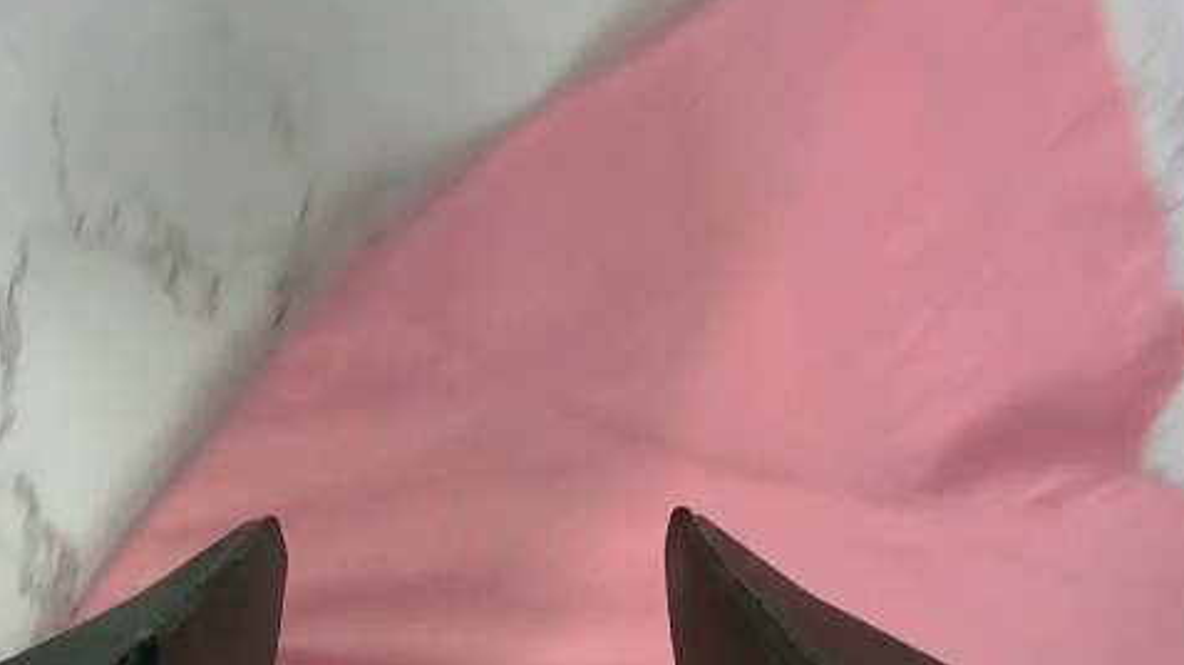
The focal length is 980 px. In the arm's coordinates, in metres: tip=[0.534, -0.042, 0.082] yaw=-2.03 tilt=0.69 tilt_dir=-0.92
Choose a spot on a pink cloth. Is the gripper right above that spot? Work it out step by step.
Pink cloth: pixel (817, 279)
Spot straight below the gripper: (371, 427)
Offset right in the image ≈ 0.109 m
Offset up in the image ≈ 0.026 m
Image right, in the arm's axes = (cos(yaw), sin(yaw)) = (cos(-2.03), sin(-2.03)) = (-0.443, -0.896)
Image up, in the arm's axes = (-sin(yaw), cos(yaw)) = (0.896, -0.443)
Move = offset right * image right + offset up * image up = 0.109 * (-0.443, -0.896) + 0.026 * (0.896, -0.443) = (-0.025, -0.109) m
Target = tip + move = (0.534, -0.042) + (-0.025, -0.109) = (0.509, -0.151) m
Distance to move = sqrt((-0.025)^2 + (-0.109)^2) = 0.112 m
Lined up (within 0.02 m)? 0.112 >= 0.02, so no
